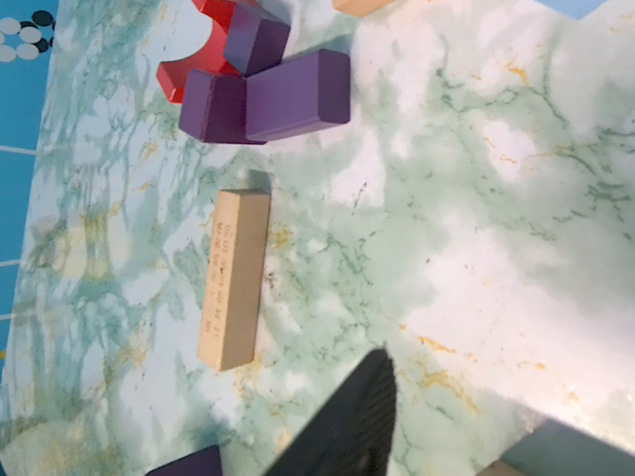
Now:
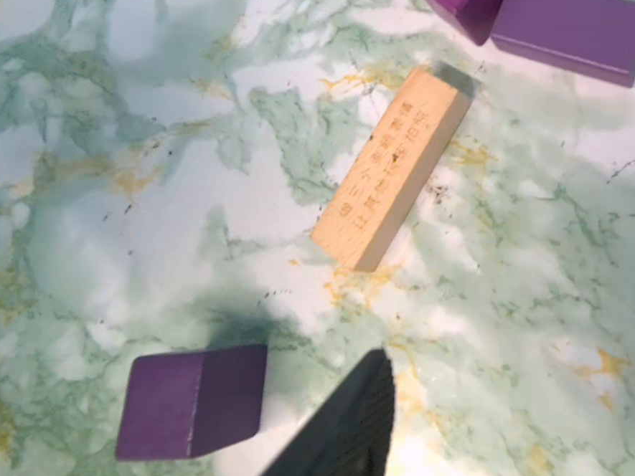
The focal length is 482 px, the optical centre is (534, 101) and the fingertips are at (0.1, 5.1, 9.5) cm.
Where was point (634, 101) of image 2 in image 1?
[354, 131]
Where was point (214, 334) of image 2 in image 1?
[195, 448]
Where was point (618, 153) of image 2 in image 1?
[353, 184]
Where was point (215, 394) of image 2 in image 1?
out of view
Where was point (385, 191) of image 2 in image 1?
[222, 300]
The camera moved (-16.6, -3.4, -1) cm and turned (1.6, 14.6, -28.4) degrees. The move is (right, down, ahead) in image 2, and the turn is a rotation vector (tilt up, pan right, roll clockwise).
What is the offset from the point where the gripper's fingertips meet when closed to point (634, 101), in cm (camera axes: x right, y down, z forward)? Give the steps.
In image 1: (354, 131)
Lens distortion: small
Without the rotation = (354, 131) rotated by (-1.6, -14.6, 28.4) degrees = (206, 14)
Parallax in x = 206 - 634 = -428 px
Pixels from centre = 206 - 534 = -328 px
Depth = (focal length · move right - pixels from centre · move ahead) / parallax = (482 · (-16.6) - (-328) · (-1)) / (-428) = (-8001.2 - 328) / (-428) = -8329.2 / (-428) = 19.5 cm
Right of the camera = (x - centre x) · depth / focal length = (634 - 534) · 19.5 / 482 = 4.0 cm
Down from the camera = (y - centre y) · depth / focal length = (101 - 101) · 19.5 / 482 = 0.0 cm
Offset = (right, down, depth) - fingertips = (4.0, 0.0, 19.5) - (0.1, 5.1, 9.5) = (3.9, -5.1, 10.0) cm
Between the fingers? no
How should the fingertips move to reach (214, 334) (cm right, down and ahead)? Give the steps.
In image 1: (195, 448)
Lens distortion: small
Without the rotation = (195, 448) rotated by (-1.6, -14.6, 28.4) degrees = (-236, 274)
Parallax in x = -236 - 214 = -450 px
Pixels from centre = -236 - 534 = -770 px
Depth = (focal length · move right - pixels from centre · move ahead) / parallax = (482 · (-16.6) - (-770) · (-1)) / (-450) = (-8001.2 - 770) / (-450) = -8771.2 / (-450) = 19.5 cm
Right of the camera ≈ -13.1 cm
Down from the camera ≈ 8.8 cm
Offset = (right, down, depth) - fingertips = (-13.1, 8.8, 19.5) - (0.1, 5.1, 9.5) = (-13.2, 3.7, 10.0) cm
Between the fingers? no
